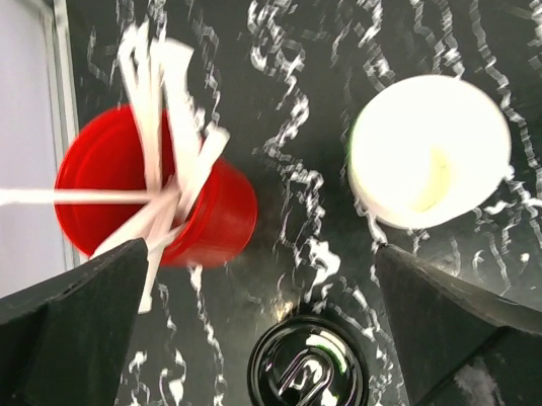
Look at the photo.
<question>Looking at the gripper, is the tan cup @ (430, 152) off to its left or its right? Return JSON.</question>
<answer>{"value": "right"}</answer>
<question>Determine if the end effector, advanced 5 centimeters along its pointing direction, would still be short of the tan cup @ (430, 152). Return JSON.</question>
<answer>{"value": true}</answer>
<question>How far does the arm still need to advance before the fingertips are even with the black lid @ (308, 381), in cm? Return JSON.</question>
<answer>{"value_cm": 0.7}</answer>
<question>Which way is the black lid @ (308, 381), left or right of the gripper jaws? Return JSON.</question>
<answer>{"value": "right"}</answer>
